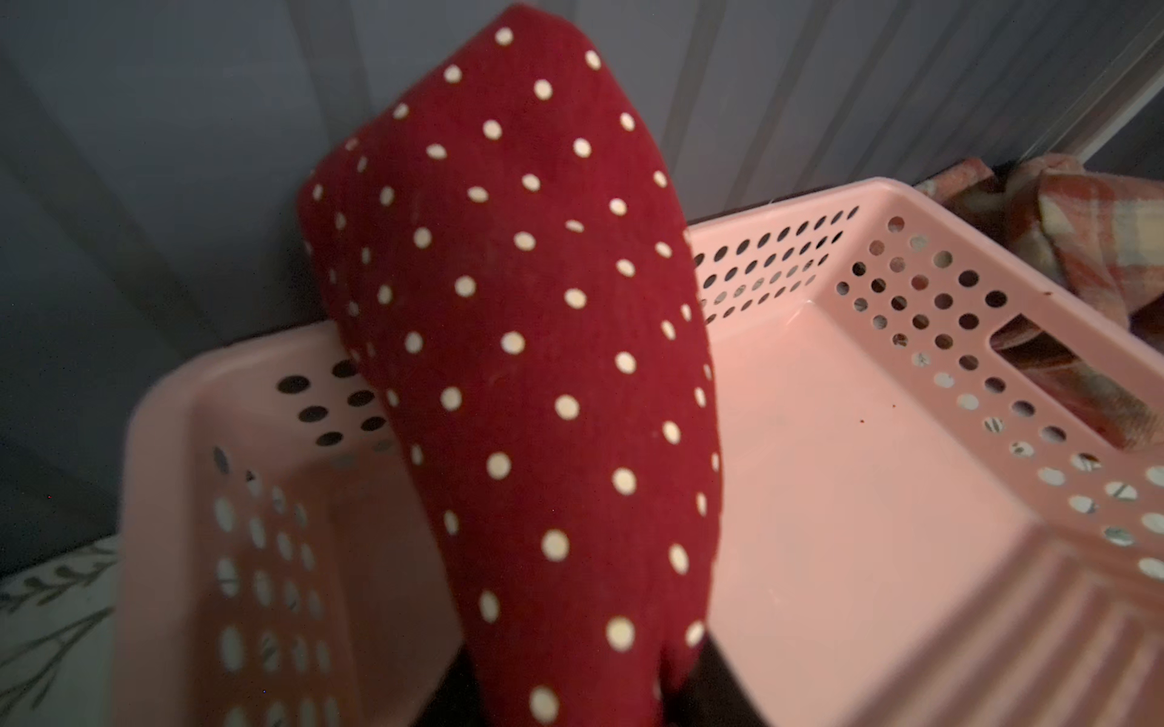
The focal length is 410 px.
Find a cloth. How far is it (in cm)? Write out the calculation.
Pixel: (491, 218)
Endpoints: (431, 73), (675, 693)
Size in the image = √((675 − 431)² + (693 − 73)²) = 666 px
Real size ≈ 12.6 cm
Distance = focal length × real size / size in the image = 410 × 12.6 / 666 = 7.8 cm
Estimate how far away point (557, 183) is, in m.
0.09
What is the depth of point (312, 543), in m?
0.14
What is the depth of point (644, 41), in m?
0.13
